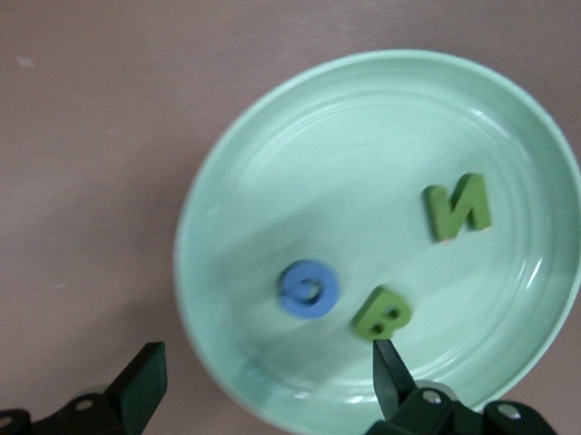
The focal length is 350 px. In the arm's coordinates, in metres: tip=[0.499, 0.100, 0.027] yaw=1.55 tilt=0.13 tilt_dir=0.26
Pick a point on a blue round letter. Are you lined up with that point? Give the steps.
Blue round letter: at (309, 290)
Where the gripper would land: (270, 316)
Offset right in the picture: about 0.021 m
Offset up in the picture: about 0.015 m
Picture right, in the arm's axes = (cos(yaw), sin(yaw)) = (cos(1.55), sin(1.55)) = (0.021, 1.000)
Picture up, in the arm's axes = (-sin(yaw), cos(yaw)) = (-1.000, 0.021)
Move = offset right * picture right + offset up * picture up = 0.021 * (0.021, 1.000) + 0.015 * (-1.000, 0.021) = (-0.015, 0.021) m
Target = tip + move = (0.499, 0.100) + (-0.015, 0.021) = (0.484, 0.121) m
Distance to move = sqrt((-0.015)^2 + 0.021^2) = 0.026 m
Lined up (within 0.02 m)? 0.026 >= 0.02, so no
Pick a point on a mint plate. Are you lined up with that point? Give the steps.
Mint plate: at (380, 236)
Where the gripper would land: (270, 316)
Offset right in the picture: about 0.059 m
Offset up in the picture: about 0.043 m
Picture right, in the arm's axes = (cos(yaw), sin(yaw)) = (cos(1.55), sin(1.55)) = (0.021, 1.000)
Picture up, in the arm's axes = (-sin(yaw), cos(yaw)) = (-1.000, 0.021)
Move = offset right * picture right + offset up * picture up = 0.059 * (0.021, 1.000) + 0.043 * (-1.000, 0.021) = (-0.042, 0.060) m
Target = tip + move = (0.499, 0.100) + (-0.042, 0.060) = (0.457, 0.160) m
Distance to move = sqrt((-0.042)^2 + 0.060^2) = 0.073 m
Lined up (within 0.02 m)? 0.073 >= 0.02, so no
